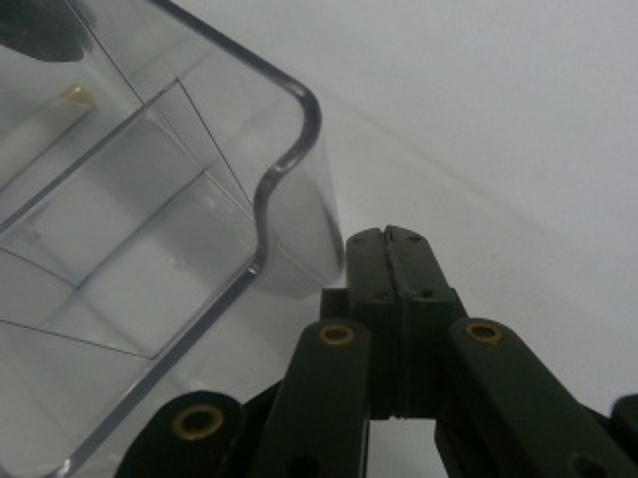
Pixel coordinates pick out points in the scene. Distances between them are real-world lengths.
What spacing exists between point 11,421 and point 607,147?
23.5cm

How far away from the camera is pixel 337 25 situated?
21.0 cm

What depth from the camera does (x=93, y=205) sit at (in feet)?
0.584

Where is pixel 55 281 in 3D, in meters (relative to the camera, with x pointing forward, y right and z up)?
(0.165, -0.097, -0.016)

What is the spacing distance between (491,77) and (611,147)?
0.057 meters

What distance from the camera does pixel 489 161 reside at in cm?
16.9

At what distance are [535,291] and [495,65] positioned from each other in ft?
0.346

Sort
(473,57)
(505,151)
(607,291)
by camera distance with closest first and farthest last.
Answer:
(607,291)
(505,151)
(473,57)

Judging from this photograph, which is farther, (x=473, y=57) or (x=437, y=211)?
(x=473, y=57)

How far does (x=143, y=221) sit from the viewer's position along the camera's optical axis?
173 mm

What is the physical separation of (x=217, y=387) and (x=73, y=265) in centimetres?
7.4

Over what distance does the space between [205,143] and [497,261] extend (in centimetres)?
12.6

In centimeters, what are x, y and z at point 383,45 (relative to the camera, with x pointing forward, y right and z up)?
(20.1, 3.0, 9.1)

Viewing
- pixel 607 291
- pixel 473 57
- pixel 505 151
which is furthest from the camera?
pixel 473 57

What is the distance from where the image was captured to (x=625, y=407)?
55 millimetres

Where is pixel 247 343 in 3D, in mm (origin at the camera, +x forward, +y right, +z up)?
(148, -24, -35)

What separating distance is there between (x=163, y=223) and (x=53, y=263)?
0.140 feet

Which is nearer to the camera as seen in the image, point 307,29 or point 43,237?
point 43,237

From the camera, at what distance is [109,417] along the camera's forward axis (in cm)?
14.3

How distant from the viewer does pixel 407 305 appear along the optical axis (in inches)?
3.08

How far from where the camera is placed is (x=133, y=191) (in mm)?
179

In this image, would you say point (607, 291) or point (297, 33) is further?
point (297, 33)

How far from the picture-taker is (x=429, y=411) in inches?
3.01
